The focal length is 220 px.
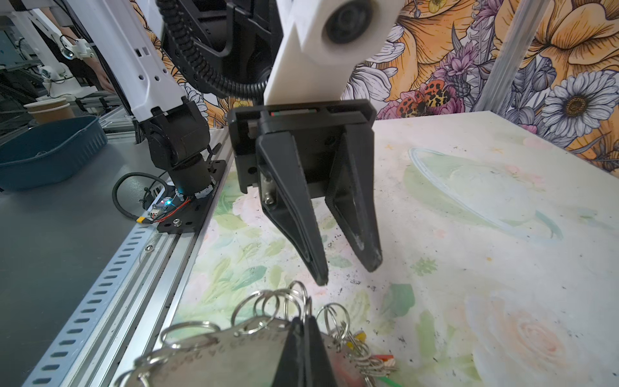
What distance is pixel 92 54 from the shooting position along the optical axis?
29.5 cm

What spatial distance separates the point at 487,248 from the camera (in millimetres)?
291

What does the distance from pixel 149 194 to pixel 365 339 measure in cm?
44.3

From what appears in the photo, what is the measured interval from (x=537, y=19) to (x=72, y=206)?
1.08m

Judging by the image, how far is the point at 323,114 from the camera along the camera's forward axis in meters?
0.14

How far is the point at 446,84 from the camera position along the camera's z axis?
619mm

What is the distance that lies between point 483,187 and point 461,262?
0.18 metres

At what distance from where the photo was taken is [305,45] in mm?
92

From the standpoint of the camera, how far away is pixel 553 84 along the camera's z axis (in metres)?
0.50

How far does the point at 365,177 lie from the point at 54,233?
0.53 meters

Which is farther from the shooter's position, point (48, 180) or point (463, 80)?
point (463, 80)

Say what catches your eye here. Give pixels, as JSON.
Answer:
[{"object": "large flat grey oval keyring", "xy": [214, 352]}]

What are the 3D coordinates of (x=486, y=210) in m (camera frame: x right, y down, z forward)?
(0.289, 0.008, 0.342)

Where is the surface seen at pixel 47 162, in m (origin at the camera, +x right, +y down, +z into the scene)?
(-0.530, -0.083, 0.450)

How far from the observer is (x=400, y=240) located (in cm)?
31.0

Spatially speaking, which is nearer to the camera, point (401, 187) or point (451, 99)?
point (401, 187)

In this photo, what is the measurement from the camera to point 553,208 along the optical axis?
336mm

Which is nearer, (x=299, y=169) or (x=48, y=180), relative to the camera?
(x=299, y=169)
